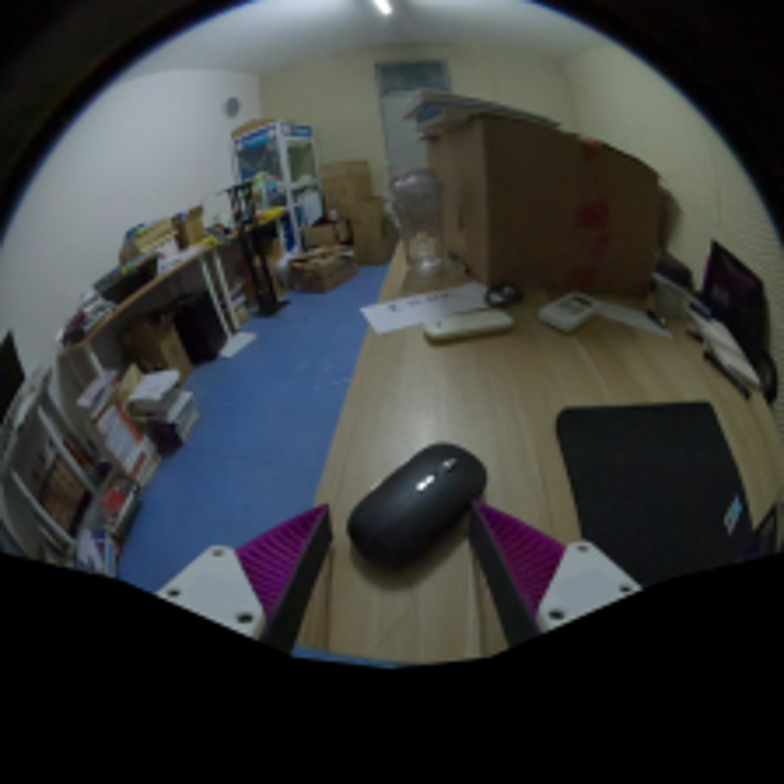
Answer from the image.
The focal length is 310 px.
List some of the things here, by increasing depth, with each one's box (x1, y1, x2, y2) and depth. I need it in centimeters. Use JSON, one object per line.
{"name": "black computer mouse", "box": [346, 444, 486, 567], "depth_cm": 16.3}
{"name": "large brown cardboard box", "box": [427, 116, 658, 298], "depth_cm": 37.5}
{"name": "white remote control", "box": [539, 294, 595, 332], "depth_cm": 37.6}
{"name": "white remote control", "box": [424, 308, 514, 343], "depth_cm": 37.7}
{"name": "white paper sheet", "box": [592, 298, 672, 336], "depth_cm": 41.5}
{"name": "white paper sheet", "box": [360, 284, 486, 332], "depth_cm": 43.9}
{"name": "clear glass pitcher", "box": [392, 168, 444, 276], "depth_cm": 45.4}
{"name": "white paper sheet", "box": [130, 371, 178, 402], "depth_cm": 115.5}
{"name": "large brown cardboard box", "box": [122, 312, 192, 385], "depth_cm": 146.1}
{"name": "small cardboard box", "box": [175, 206, 203, 248], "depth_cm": 165.1}
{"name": "small cardboard box", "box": [290, 252, 357, 294], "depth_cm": 246.5}
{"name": "large brown cardboard box", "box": [318, 161, 371, 220], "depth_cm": 261.2}
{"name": "large brown cardboard box", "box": [350, 196, 399, 266], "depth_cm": 281.7}
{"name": "small cardboard box", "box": [304, 220, 350, 248], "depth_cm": 282.3}

